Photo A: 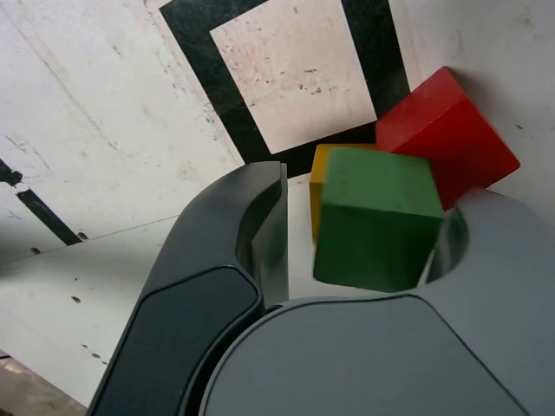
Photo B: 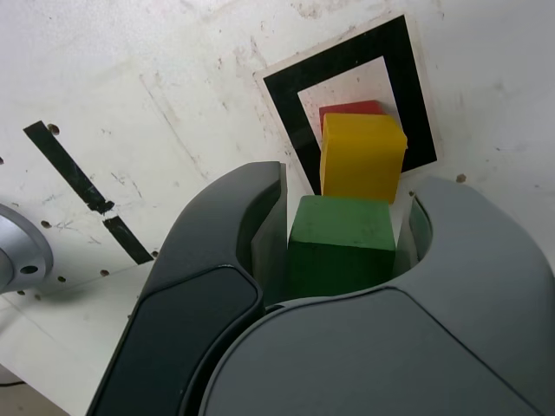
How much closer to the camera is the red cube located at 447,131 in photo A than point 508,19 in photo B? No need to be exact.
3 inches

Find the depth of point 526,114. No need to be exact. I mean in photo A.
approx. 6 inches

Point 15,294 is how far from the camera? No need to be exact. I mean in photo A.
approx. 14 inches

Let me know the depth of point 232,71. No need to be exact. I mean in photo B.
approx. 9 inches

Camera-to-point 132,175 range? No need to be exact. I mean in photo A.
approx. 9 inches

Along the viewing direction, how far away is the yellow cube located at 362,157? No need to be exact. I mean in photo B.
approx. 7 inches

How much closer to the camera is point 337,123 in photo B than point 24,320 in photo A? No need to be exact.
8 inches

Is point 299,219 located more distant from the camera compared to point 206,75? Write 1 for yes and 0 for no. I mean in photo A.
1

